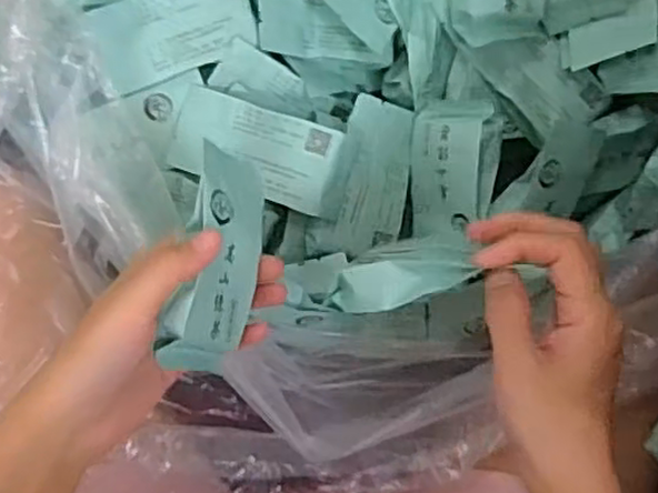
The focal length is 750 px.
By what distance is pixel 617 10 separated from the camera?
18.62 inches

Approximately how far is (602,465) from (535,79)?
273 mm

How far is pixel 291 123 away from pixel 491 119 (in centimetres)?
12.6

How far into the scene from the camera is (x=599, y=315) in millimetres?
343

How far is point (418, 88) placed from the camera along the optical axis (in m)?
0.512

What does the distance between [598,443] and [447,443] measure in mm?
145

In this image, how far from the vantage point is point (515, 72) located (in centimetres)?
51.5

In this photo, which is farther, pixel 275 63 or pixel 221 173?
pixel 275 63

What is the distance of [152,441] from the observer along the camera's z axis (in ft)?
1.473

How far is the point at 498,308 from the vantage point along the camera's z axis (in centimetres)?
34.9

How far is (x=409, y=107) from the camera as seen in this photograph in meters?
0.525

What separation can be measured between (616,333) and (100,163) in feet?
0.961

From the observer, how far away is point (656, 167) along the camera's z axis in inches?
18.97

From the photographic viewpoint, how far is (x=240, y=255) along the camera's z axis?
1.314ft

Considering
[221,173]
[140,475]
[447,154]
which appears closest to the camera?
[221,173]

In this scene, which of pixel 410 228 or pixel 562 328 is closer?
pixel 562 328

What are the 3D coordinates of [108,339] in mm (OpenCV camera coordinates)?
(-100, 42, 341)

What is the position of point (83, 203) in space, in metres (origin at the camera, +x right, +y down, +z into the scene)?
(-0.142, -0.025, 0.433)

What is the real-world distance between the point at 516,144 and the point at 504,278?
0.656 feet

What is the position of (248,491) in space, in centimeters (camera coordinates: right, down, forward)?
(-4.8, 14.7, 45.2)

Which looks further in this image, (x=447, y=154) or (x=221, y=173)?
(x=447, y=154)

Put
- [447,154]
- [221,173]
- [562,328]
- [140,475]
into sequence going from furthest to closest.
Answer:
[447,154] → [140,475] → [221,173] → [562,328]

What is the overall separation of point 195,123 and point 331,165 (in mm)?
94
